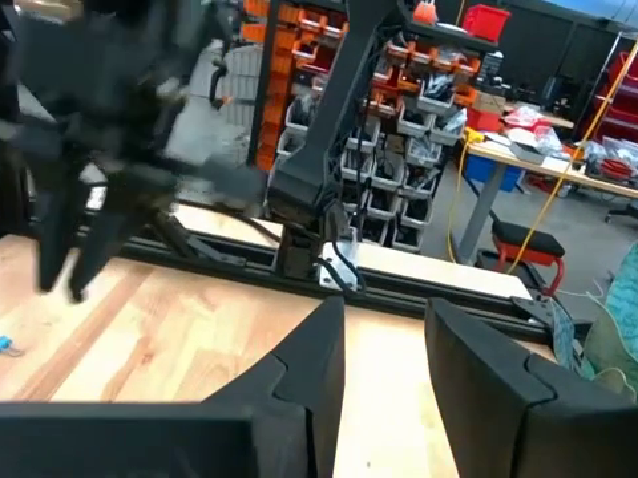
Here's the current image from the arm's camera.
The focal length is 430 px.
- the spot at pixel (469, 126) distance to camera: 231 centimetres
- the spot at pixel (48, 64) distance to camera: 20 centimetres
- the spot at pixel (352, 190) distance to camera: 216 centimetres
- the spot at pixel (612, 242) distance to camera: 351 centimetres
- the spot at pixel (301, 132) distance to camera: 203 centimetres
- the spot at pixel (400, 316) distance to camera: 56 centimetres
